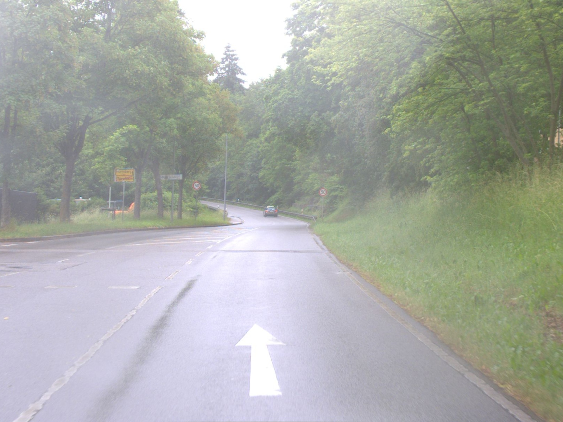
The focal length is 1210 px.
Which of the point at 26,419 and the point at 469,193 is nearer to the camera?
the point at 26,419

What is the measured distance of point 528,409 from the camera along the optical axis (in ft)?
27.7

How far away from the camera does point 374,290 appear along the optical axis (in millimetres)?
18985

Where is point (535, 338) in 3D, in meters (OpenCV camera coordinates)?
(2.52, 1.26, 12.00)

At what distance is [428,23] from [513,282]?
13.4 meters

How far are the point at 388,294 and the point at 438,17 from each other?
38.2 feet

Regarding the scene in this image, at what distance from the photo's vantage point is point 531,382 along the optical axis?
956 cm

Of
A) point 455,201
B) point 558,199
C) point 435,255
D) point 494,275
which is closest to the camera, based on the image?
point 494,275

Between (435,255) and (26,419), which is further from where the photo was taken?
(435,255)

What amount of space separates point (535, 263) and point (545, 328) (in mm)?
7211

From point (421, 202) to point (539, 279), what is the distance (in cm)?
2982

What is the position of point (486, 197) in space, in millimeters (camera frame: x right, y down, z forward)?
(5508, -372, 32561)

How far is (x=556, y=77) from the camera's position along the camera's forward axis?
3226 cm

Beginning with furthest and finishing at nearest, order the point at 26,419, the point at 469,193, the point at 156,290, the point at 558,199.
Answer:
1. the point at 469,193
2. the point at 558,199
3. the point at 156,290
4. the point at 26,419

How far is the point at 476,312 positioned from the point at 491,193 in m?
17.2

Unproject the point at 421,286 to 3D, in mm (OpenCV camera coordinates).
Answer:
(2192, 1174, 18956)

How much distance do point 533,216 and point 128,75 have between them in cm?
2688

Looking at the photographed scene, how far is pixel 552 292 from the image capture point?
1693 centimetres

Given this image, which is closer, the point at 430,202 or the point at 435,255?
the point at 435,255

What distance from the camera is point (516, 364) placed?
10.4 metres

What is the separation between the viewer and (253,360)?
11011mm

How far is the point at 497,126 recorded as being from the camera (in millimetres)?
34872

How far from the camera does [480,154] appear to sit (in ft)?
120
